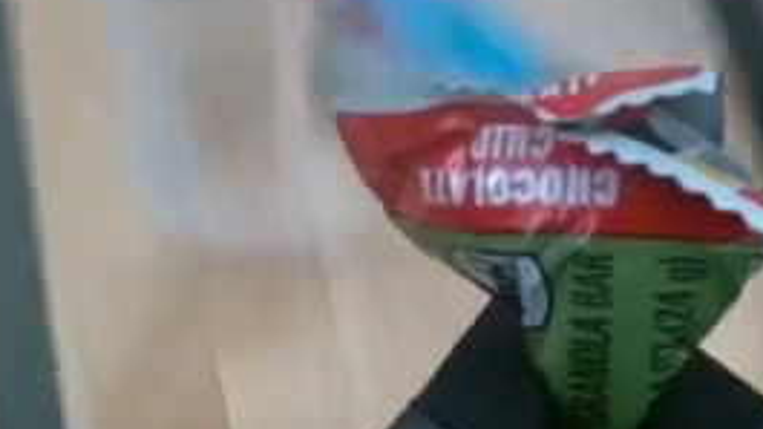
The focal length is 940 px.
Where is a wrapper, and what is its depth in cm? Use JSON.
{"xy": [554, 179], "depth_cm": 8.1}
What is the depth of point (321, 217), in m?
0.370
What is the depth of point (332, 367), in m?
0.356
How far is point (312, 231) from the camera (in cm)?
36.8
